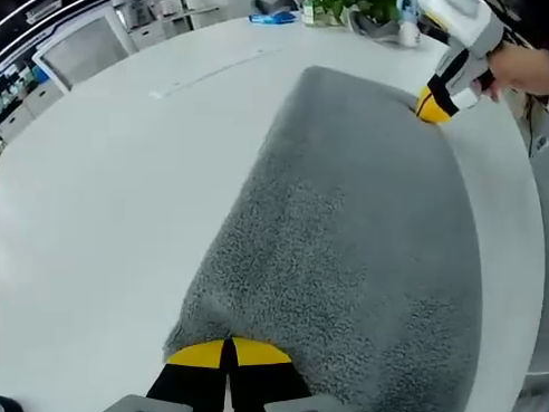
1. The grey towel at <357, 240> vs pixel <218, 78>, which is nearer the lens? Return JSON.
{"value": "grey towel at <357, 240>"}
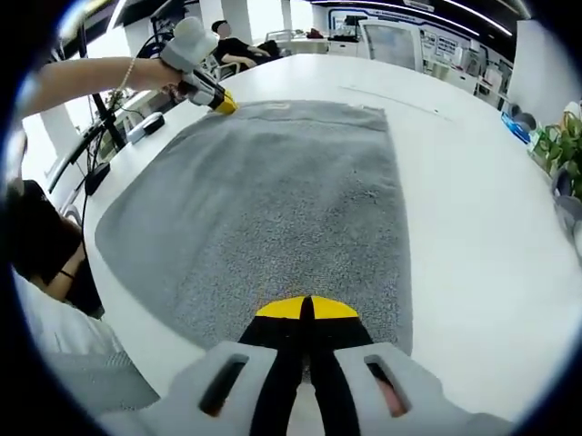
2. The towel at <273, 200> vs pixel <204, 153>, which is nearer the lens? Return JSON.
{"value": "towel at <273, 200>"}
